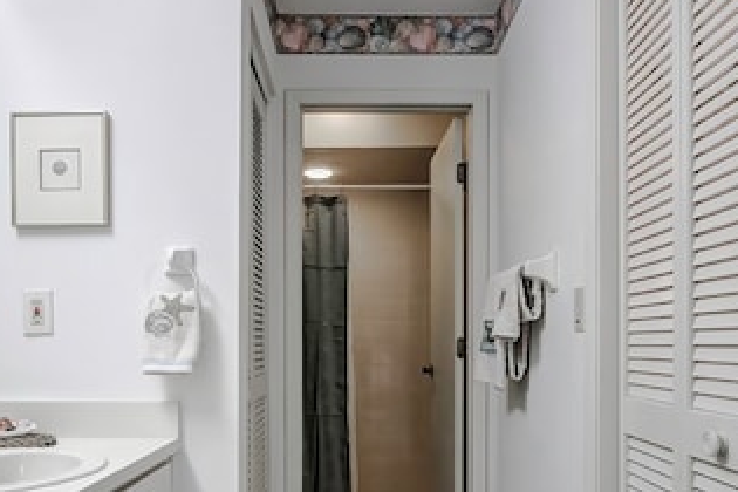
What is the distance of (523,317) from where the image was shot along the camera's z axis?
196cm

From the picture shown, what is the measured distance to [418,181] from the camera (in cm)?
414

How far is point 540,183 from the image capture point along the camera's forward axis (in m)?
2.04

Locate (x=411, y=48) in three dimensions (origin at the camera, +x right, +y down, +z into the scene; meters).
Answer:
(0.17, -0.81, 2.75)

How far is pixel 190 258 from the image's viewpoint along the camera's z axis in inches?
65.8

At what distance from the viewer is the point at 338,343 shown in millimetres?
3764

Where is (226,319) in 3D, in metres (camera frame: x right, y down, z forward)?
(-0.40, 0.21, 1.71)

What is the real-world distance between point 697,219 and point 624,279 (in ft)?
1.05

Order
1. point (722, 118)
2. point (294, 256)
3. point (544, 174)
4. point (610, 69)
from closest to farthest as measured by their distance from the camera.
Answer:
point (722, 118), point (610, 69), point (544, 174), point (294, 256)

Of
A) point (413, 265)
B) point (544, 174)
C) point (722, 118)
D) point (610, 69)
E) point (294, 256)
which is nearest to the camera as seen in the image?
point (722, 118)

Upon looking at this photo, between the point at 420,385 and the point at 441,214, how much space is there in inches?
53.6

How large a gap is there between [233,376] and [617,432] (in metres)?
0.99

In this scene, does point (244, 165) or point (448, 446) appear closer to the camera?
point (244, 165)

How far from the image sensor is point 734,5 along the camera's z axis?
43.6 inches

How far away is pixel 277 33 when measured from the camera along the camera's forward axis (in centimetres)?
272

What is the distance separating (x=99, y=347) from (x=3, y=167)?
0.58 meters

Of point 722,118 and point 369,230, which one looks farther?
point 369,230

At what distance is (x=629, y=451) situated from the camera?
4.62ft

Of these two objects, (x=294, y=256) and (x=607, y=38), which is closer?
(x=607, y=38)

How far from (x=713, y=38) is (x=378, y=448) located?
3.26 metres

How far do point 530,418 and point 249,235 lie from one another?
3.60 feet

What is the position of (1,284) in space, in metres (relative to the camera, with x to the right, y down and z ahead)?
(-1.03, 0.11, 1.70)

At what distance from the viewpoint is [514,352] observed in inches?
83.1
